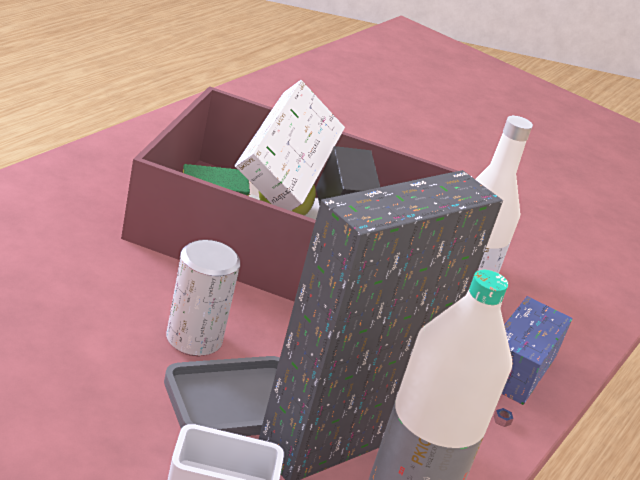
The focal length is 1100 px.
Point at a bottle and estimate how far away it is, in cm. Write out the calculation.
Location: (449, 389)
Edge pixels: (407, 367), (498, 398)
Apparent span = √((498 − 407)² + (398 − 367)²) = 96 px
Physical span ≈ 8.5 cm
Distance from the camera = focal length × physical span ÷ apparent span = 1100 × 8.5 ÷ 96 = 97.4 cm
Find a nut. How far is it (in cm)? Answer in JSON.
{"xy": [503, 417], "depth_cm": 127.6}
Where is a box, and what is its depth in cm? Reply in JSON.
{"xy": [532, 345], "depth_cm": 131.4}
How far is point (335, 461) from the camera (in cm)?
115.6
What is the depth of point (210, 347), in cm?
125.6
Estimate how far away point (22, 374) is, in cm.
117.2
